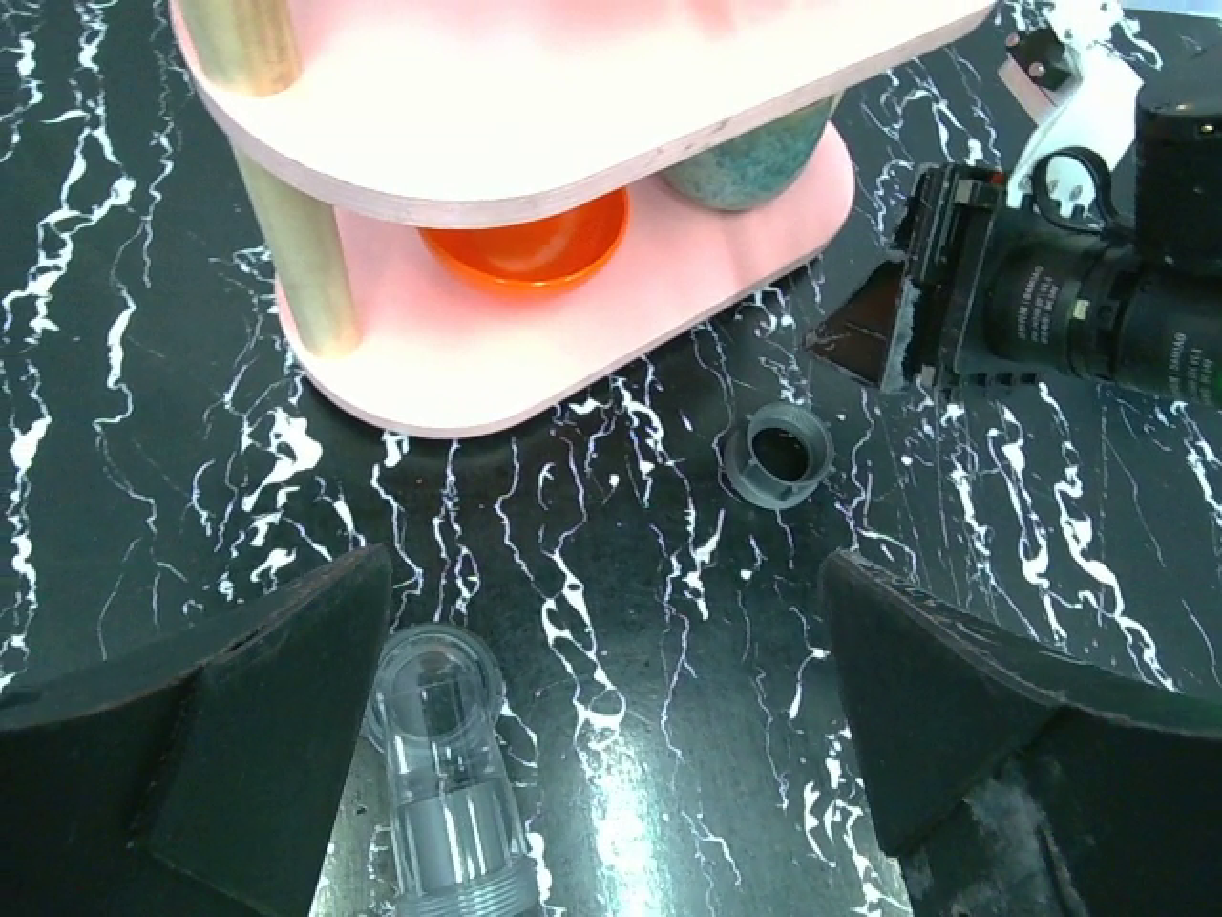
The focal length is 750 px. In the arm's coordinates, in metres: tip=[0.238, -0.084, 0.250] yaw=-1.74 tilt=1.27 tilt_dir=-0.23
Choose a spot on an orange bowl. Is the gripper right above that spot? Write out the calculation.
Orange bowl: pixel (545, 256)
Going straight down, the gripper lands at: (514, 692)
Offset right in the image ≈ -0.002 m
Offset up in the image ≈ 0.215 m
Image right, in the arm's axes = (cos(yaw), sin(yaw)) = (cos(-1.74), sin(-1.74)) = (-0.168, -0.986)
Image up, in the arm's axes = (-sin(yaw), cos(yaw)) = (0.986, -0.168)
Move = offset right × image right + offset up × image up = -0.002 × (-0.168, -0.986) + 0.215 × (0.986, -0.168) = (0.212, -0.034) m
New position = tip + move = (0.238, -0.084) + (0.212, -0.034) = (0.450, -0.118) m
Distance to move = √(0.212² + (-0.034)²) = 0.215 m
Lined up (within 0.02 m)? 0.215 ≥ 0.02, so no
